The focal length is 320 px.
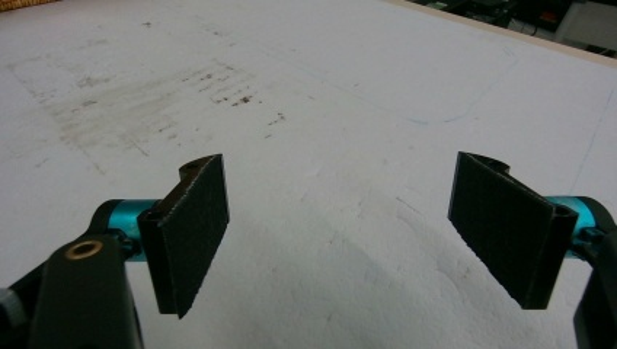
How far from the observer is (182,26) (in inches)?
12.25

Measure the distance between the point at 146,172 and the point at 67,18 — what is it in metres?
0.27

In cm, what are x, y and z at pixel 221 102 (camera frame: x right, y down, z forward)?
(-5.9, -4.9, 21.6)

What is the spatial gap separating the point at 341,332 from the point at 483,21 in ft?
5.43

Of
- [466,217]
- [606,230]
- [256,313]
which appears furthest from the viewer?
[256,313]

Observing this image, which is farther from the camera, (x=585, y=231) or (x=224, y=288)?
(x=224, y=288)

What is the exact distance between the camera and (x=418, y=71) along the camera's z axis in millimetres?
256

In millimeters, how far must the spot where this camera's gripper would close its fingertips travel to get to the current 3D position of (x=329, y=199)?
45

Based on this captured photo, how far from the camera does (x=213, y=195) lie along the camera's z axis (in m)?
0.09

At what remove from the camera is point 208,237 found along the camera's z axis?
8.5cm

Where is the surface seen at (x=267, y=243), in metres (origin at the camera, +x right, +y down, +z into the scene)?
(-0.018, 0.030, 0.139)

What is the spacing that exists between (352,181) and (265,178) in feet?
0.15

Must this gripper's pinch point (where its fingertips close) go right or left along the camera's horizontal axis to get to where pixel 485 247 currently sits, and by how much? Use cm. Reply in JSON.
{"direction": "right", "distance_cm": 4.0}

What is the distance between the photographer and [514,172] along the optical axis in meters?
0.17

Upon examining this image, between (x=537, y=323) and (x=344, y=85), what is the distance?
18.2cm

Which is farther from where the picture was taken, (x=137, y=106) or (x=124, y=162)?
(x=137, y=106)

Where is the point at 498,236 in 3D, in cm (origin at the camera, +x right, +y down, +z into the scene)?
(4.9, 1.6, 8.1)

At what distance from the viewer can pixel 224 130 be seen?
195 millimetres

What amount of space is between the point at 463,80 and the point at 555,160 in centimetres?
9.5

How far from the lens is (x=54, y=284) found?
0.05m

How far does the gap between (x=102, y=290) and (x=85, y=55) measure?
28.7 centimetres

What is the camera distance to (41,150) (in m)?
0.18

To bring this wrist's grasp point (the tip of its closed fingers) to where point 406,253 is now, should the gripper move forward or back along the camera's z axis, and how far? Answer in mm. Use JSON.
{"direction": "forward", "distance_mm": 24}

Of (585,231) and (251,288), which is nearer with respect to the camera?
(585,231)

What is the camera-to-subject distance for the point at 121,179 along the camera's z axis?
0.16 m

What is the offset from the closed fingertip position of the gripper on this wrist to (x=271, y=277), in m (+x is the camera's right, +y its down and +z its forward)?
(-0.024, 0.035, 0.015)

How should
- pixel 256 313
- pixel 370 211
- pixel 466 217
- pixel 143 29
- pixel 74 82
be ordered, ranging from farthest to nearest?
pixel 143 29
pixel 74 82
pixel 370 211
pixel 256 313
pixel 466 217
